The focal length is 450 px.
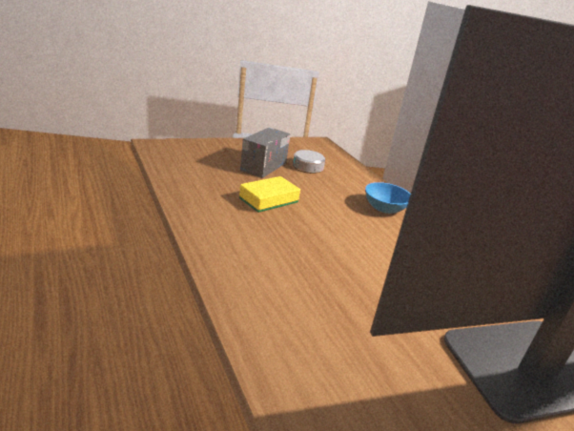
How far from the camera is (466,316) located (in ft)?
1.795

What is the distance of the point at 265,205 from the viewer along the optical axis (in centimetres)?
97.0

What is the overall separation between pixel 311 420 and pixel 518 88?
0.428m

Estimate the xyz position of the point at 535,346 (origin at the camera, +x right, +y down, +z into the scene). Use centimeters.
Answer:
(34.9, 18.5, 60.4)

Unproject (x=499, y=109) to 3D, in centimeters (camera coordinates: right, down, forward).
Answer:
(19.6, -9.8, 40.6)

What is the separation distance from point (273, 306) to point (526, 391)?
38.6cm

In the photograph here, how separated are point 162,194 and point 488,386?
0.720 metres

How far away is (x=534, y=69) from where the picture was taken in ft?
1.291

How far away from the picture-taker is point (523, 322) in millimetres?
731

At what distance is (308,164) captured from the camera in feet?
3.857

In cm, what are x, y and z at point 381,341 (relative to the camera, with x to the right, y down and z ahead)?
(14.3, 19.1, 66.6)

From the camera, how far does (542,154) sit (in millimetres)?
445

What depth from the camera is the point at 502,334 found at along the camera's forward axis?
27.51 inches

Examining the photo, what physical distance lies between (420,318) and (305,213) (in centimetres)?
49.9

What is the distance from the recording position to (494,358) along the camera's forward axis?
64.8cm

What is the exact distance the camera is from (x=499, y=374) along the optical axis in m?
0.620
